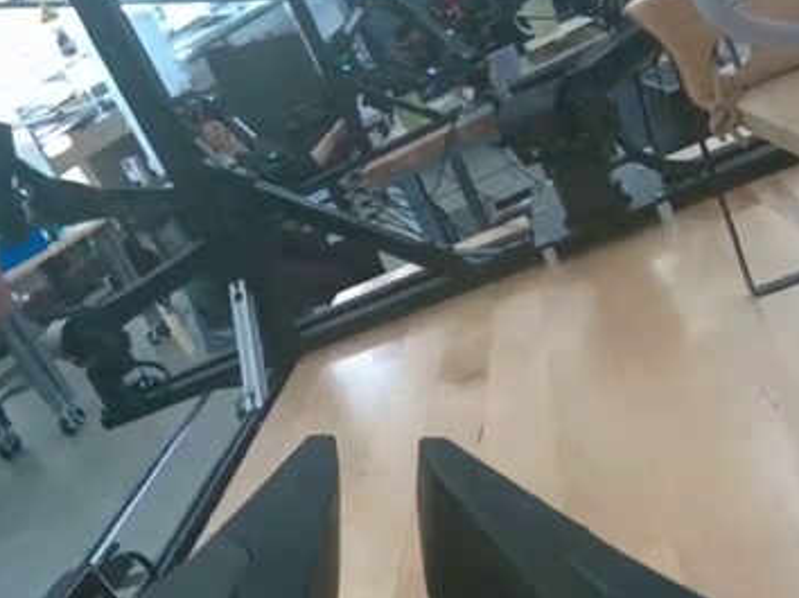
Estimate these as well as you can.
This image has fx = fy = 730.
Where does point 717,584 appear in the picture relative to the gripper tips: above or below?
In the picture, point 717,584 is below the gripper tips.
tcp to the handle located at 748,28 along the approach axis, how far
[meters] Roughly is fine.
0.18m from the fingertips.
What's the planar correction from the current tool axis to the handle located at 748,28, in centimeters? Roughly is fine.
You'd move 14cm to the right and 7cm up.
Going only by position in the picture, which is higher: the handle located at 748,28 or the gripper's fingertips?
In the picture, the handle located at 748,28 appears higher than the gripper's fingertips.
